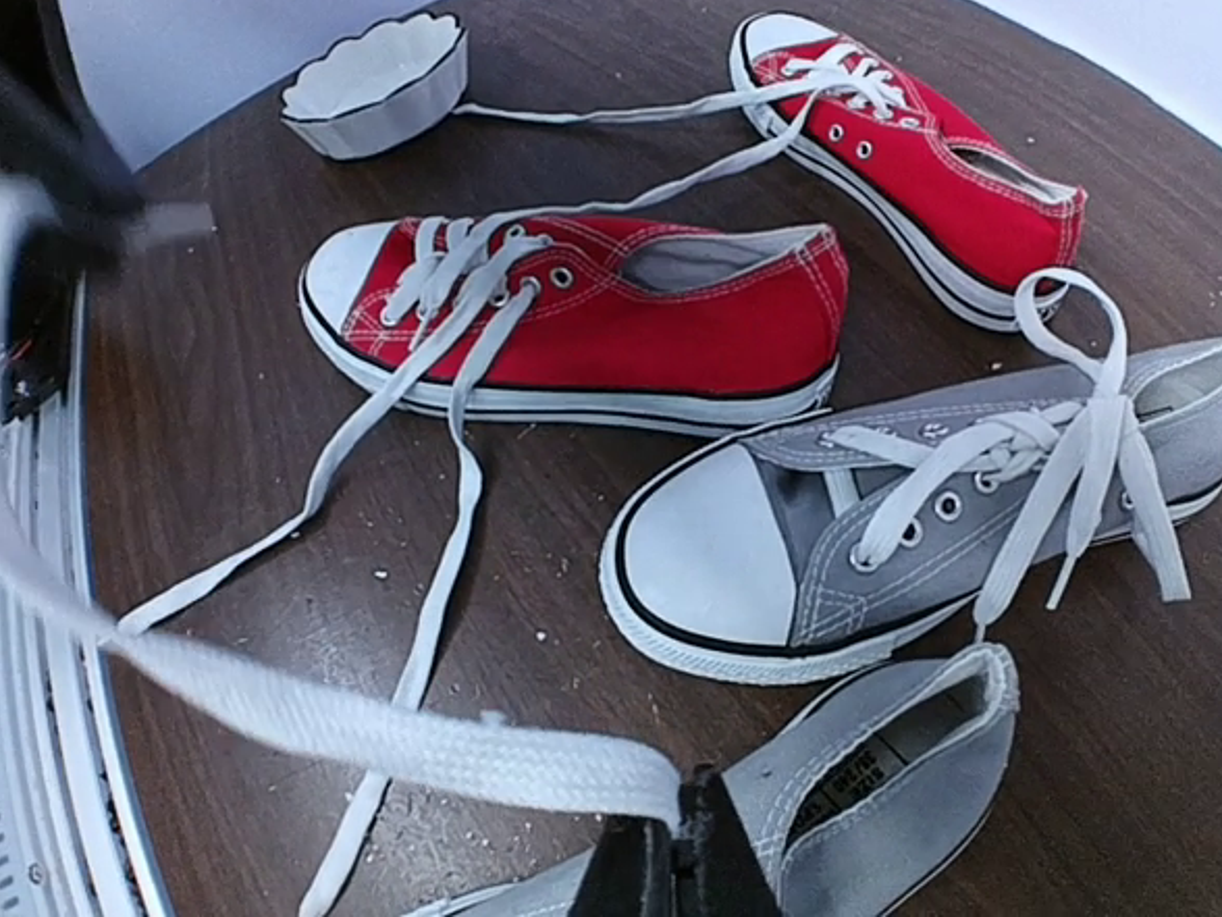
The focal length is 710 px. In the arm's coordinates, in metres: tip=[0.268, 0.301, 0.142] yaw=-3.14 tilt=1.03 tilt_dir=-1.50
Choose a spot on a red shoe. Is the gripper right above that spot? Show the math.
Red shoe: at (977, 221)
Spot straight below the gripper: (719, 822)
Gap right in the picture: about 0.118 m
Gap up in the picture: about 0.203 m
Picture right, in the arm's axes = (cos(yaw), sin(yaw)) = (cos(-3.14), sin(-3.14)) = (-1.000, -0.002)
Picture up, in the arm's axes = (-sin(yaw), cos(yaw)) = (0.002, -1.000)
Move = gap right * picture right + gap up * picture up = 0.118 * (-1.000, -0.002) + 0.203 * (0.002, -1.000) = (-0.118, -0.203) m
Goal = tip + move = (0.268, 0.301) + (-0.118, -0.203) = (0.150, 0.098) m
Distance to move = sqrt((-0.118)^2 + (-0.203)^2) = 0.235 m
Lined up (within 0.02 m)? 0.235 >= 0.02, so no
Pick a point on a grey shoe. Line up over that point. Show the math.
Grey shoe: at (807, 543)
Spot straight below the gripper: (719, 822)
Gap right in the picture: about 0.031 m
Gap up in the picture: about 0.078 m
Picture right, in the arm's axes = (cos(yaw), sin(yaw)) = (cos(-3.14), sin(-3.14)) = (-1.000, -0.002)
Picture up, in the arm's axes = (-sin(yaw), cos(yaw)) = (0.002, -1.000)
Move = gap right * picture right + gap up * picture up = 0.031 * (-1.000, -0.002) + 0.078 * (0.002, -1.000) = (-0.031, -0.078) m
Goal = tip + move = (0.268, 0.301) + (-0.031, -0.078) = (0.237, 0.223) m
Distance to move = sqrt((-0.031)^2 + (-0.078)^2) = 0.084 m
Lined up before the move (within 0.02 m)? 0.084 >= 0.02, so no
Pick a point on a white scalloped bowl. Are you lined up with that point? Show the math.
White scalloped bowl: at (373, 117)
Spot straight below the gripper: (719, 822)
Gap right in the picture: about -0.191 m
Gap up in the picture: about 0.365 m
Picture right, in the arm's axes = (cos(yaw), sin(yaw)) = (cos(-3.14), sin(-3.14)) = (-1.000, -0.002)
Picture up, in the arm's axes = (-sin(yaw), cos(yaw)) = (0.002, -1.000)
Move = gap right * picture right + gap up * picture up = -0.191 * (-1.000, -0.002) + 0.365 * (0.002, -1.000) = (0.192, -0.365) m
Goal = tip + move = (0.268, 0.301) + (0.192, -0.365) = (0.460, -0.064) m
Distance to move = sqrt(0.192^2 + (-0.365)^2) = 0.412 m
Lined up (within 0.02 m)? 0.412 >= 0.02, so no
